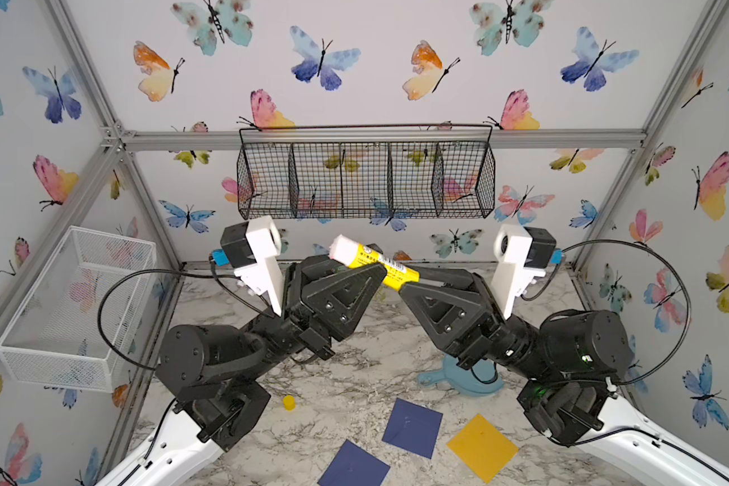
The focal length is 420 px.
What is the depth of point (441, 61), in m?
0.857
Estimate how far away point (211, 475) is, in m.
0.867
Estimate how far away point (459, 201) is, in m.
1.126
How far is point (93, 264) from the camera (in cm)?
82.0
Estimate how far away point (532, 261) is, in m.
0.398
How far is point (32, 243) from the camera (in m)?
0.738
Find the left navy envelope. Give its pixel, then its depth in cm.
(354, 475), 86.8 cm
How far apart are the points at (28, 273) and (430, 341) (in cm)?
82.4
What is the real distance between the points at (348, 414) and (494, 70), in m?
0.787
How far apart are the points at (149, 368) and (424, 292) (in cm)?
27.0
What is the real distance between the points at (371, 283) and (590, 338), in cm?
20.9
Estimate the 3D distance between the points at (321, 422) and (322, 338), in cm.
58.1
